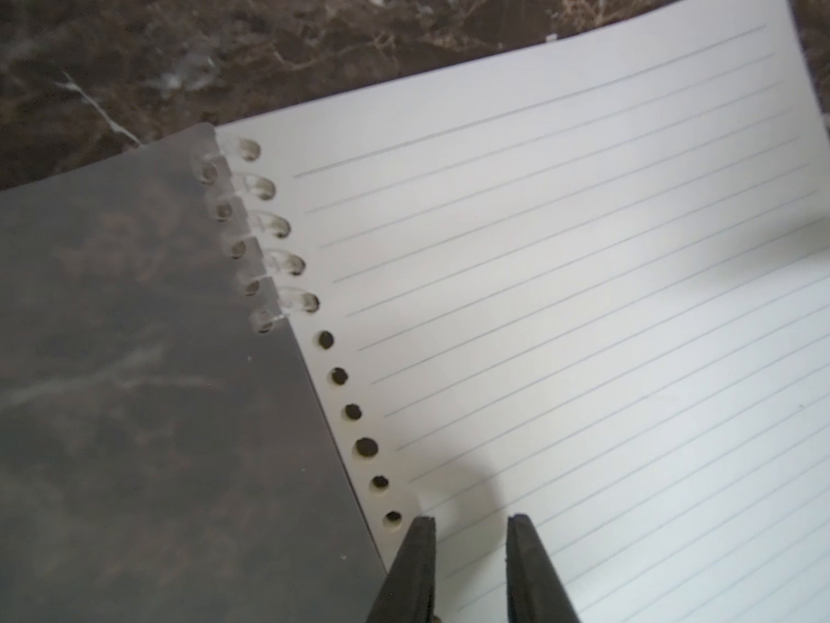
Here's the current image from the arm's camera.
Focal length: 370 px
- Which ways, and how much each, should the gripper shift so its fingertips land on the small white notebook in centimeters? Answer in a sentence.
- I'd say 3.9 cm right, 3.9 cm up and 3.7 cm forward.
